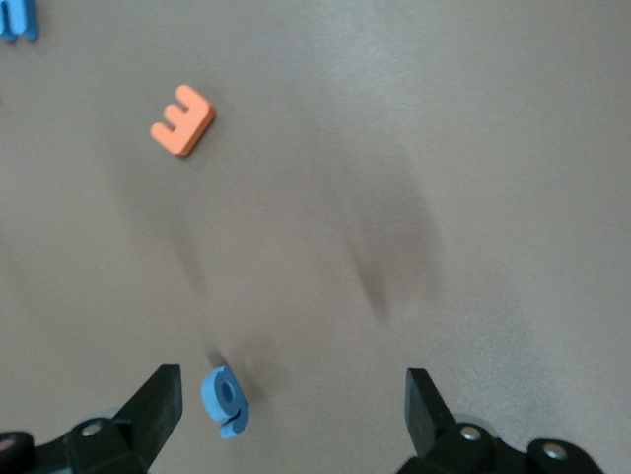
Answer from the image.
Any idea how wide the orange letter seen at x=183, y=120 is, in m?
0.022 meters

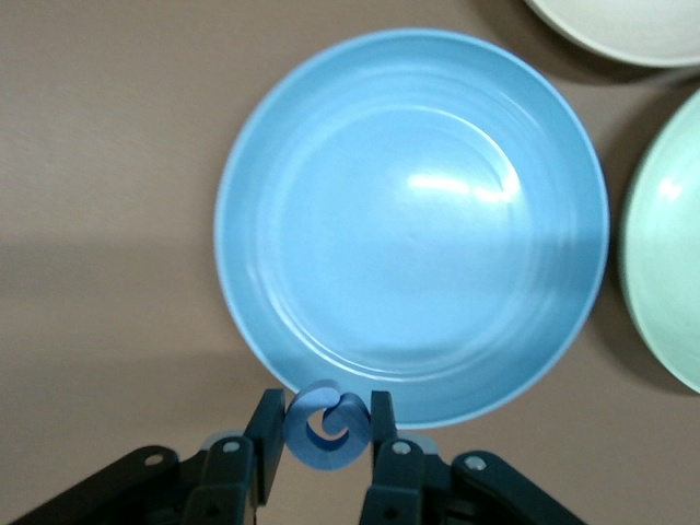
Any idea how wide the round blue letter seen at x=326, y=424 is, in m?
0.031 meters

